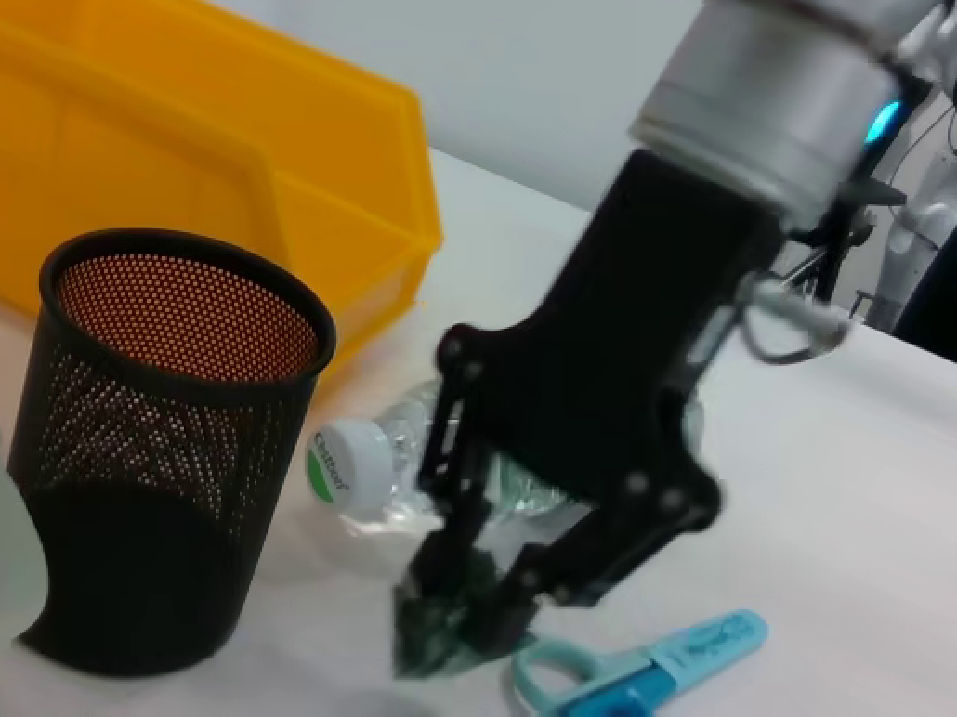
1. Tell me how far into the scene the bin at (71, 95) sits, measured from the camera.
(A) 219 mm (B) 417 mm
(B) 417 mm
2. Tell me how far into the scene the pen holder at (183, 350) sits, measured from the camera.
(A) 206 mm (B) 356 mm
(B) 356 mm
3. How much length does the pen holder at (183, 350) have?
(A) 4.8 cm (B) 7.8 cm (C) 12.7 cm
(C) 12.7 cm
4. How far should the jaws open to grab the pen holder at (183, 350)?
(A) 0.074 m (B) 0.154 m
(A) 0.074 m
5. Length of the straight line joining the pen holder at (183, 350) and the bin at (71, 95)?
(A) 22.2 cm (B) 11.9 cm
(B) 11.9 cm
